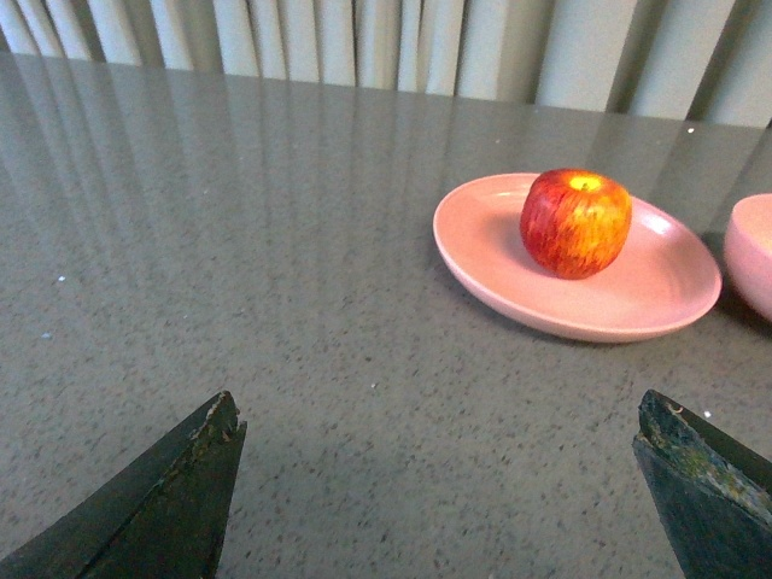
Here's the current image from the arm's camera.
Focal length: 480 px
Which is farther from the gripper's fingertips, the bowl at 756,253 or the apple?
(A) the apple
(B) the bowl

B

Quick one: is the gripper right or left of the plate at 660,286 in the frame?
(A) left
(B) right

A

